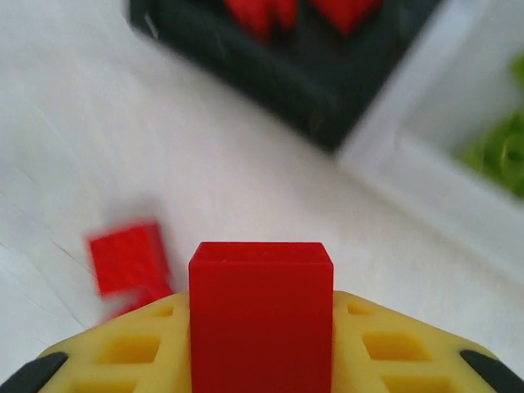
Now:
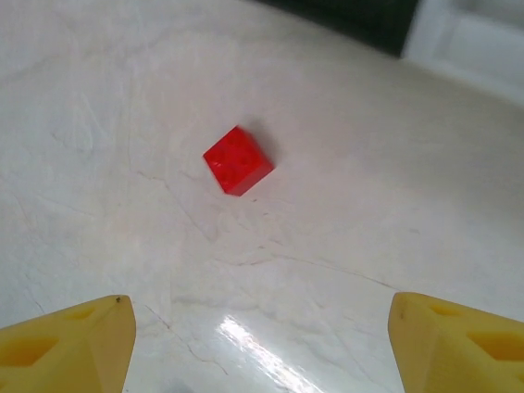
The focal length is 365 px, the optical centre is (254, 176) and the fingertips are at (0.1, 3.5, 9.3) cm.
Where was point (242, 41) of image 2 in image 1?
[146, 83]
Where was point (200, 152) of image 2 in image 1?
[84, 225]
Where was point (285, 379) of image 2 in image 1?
out of view
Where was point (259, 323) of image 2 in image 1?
out of view
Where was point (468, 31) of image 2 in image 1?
[405, 153]
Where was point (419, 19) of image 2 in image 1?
[363, 131]
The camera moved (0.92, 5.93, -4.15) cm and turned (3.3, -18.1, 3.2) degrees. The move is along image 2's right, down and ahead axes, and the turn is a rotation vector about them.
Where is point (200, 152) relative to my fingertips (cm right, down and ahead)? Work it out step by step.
In image 1: (84, 225)
Lens distortion: small
Corrected for the turn = (84, 225) rotated by (-3.3, 18.1, -3.2) degrees = (212, 247)
Parallax in y = 247 − 152 = 95 px
Pixels from centre = 247 − 176 = 71 px
Depth = (focal length × move down − pixels from centre × move ahead) ÷ parallax = (365 × 5.93 − 71 × (-4.15)) ÷ 95 = (2164.45 − (-294.65)) ÷ 95 = 2459.1 ÷ 95 = 25.9 cm
Right of the camera = (x − centre x) × depth ÷ focal length = (200 − 254) × 25.9 ÷ 365 = -3.8 cm
Down from the camera = (y − centre y) × depth ÷ focal length = (152 − 176) × 25.9 ÷ 365 = -1.7 cm
Offset = (right, down, depth) − fingertips = (-3.8, -1.7, 25.9) − (0.1, 3.5, 9.3) = (-3.9, -5.2, 16.6) cm
If I closed now, would that point be between the fingertips? no
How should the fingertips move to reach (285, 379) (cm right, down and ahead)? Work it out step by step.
In image 1: out of view, so can't triangulate
Depth by eye ≈ 21.1 cm
Right of the camera = (x − centre x) × depth ÷ focal length = (285 − 254) × 21.1 ÷ 365 = 1.8 cm
Down from the camera = (y − centre y) × depth ÷ focal length = (379 − 176) × 21.1 ÷ 365 = 11.7 cm
Offset = (right, down, depth) − fingertips = (1.8, 11.7, 21.1) − (0.1, 3.5, 9.3) = (1.7, 8.2, 11.8) cm
If I closed now, would that point be between the fingertips? no
